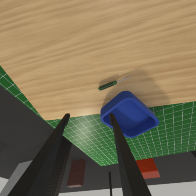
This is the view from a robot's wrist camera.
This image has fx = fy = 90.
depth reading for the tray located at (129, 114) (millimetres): 299
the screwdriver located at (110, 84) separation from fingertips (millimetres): 127
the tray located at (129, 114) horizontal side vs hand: right
